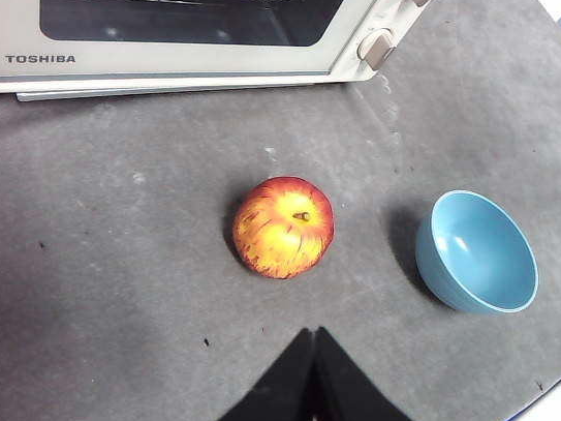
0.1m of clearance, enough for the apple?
Yes
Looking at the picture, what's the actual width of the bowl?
It's about 0.114m across.
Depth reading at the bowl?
0.478m from the camera.
